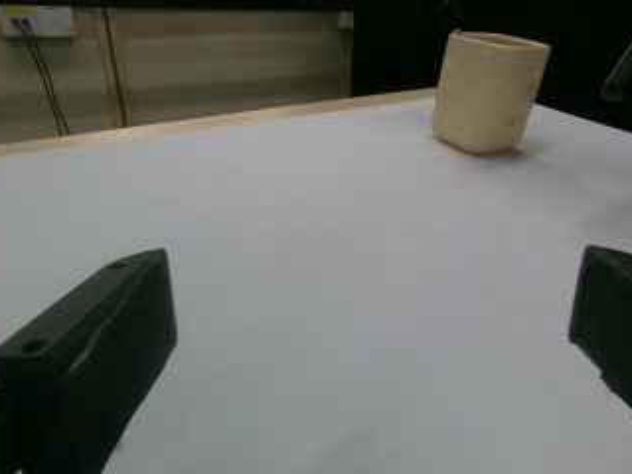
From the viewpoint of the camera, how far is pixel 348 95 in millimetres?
1917

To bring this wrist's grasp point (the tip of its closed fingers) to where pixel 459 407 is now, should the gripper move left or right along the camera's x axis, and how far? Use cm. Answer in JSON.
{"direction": "right", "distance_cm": 5.0}

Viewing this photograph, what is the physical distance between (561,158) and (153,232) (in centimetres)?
42.0

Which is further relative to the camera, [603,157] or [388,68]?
[388,68]

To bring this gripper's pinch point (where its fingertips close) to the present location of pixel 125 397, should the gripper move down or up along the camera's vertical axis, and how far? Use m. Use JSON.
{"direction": "down", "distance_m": 0.020}

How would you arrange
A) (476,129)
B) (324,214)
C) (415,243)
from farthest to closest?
(476,129) > (324,214) > (415,243)

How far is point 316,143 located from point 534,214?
218 millimetres

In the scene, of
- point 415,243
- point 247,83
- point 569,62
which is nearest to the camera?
point 415,243

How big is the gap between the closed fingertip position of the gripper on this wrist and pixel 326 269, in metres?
0.153

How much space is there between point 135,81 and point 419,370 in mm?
1459

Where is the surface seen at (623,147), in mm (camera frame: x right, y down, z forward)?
(372, -109, 503)

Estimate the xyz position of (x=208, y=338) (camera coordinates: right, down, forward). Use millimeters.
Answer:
(-53, 50, 213)

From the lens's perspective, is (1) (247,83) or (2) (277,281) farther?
(1) (247,83)

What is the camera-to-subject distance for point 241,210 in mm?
320

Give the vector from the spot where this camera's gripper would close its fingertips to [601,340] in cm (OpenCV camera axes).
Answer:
(4.3, 1.3, -3.1)

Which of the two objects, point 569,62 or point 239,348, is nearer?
point 239,348

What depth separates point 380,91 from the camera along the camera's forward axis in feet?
4.776

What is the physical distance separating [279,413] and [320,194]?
0.202 meters

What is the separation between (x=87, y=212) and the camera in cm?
30.2

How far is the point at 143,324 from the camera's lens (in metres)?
0.078

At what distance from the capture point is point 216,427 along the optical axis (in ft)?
0.568

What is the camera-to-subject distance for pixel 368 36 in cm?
139.1

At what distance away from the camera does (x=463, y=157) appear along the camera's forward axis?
0.441 meters

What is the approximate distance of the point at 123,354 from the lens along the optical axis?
72 mm

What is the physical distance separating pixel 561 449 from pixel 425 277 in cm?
11.6

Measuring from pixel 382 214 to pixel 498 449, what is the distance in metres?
0.190

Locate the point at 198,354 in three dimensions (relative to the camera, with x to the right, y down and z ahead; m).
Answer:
(-0.055, 0.055, 0.204)
